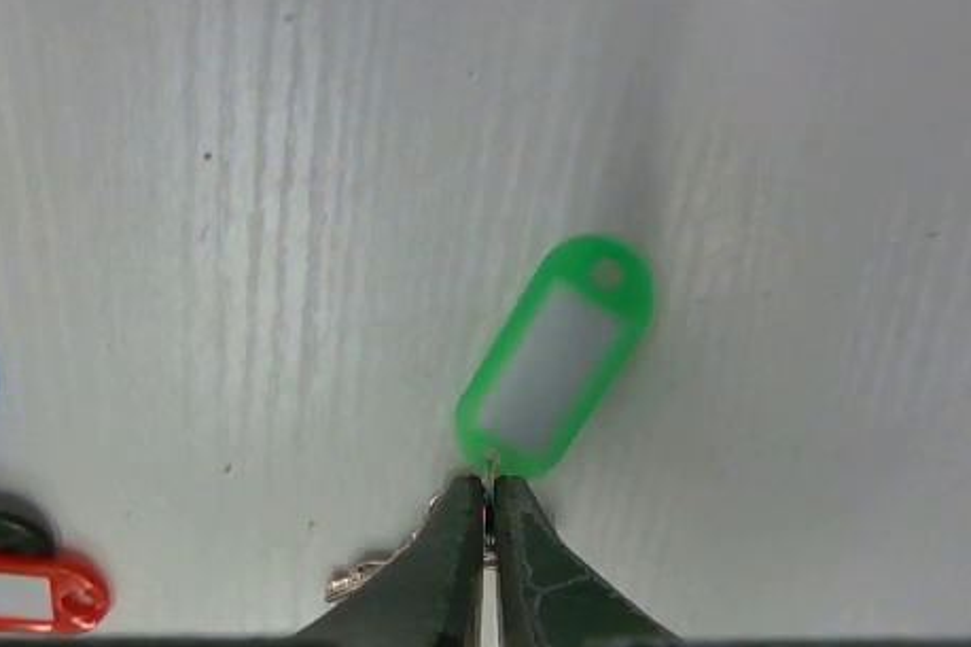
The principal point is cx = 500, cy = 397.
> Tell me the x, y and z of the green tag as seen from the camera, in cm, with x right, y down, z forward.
(1.4, -1.4, 15.1)
